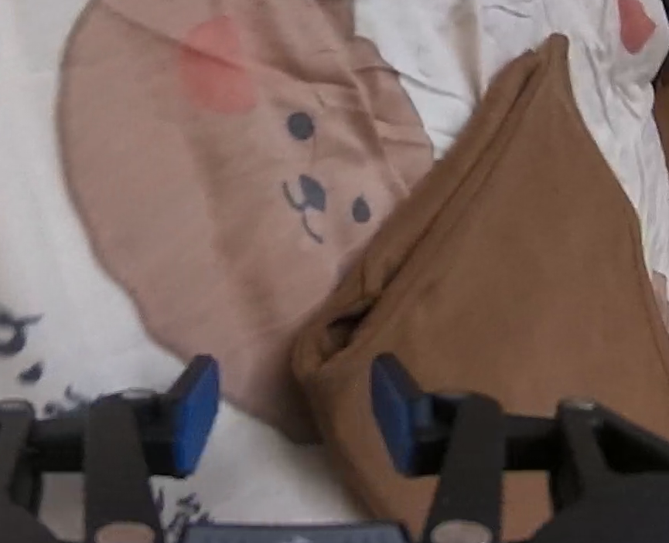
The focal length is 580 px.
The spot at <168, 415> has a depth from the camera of 9.9 cm.
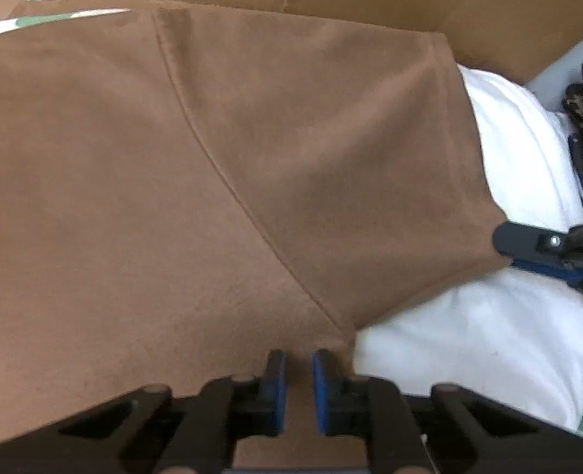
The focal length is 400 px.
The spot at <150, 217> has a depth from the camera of 17.4 cm.
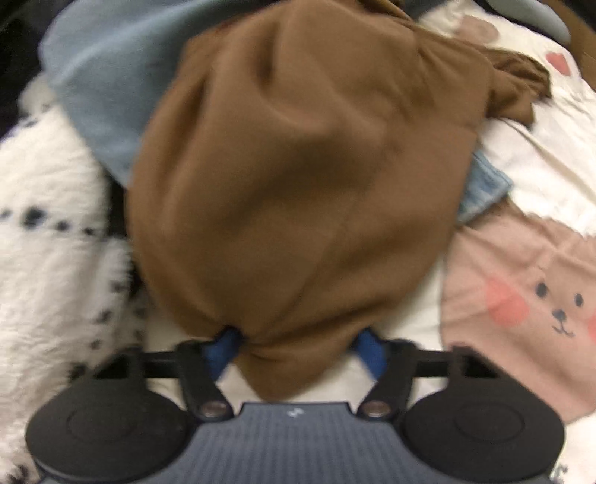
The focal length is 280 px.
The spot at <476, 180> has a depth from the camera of 17.8 cm.
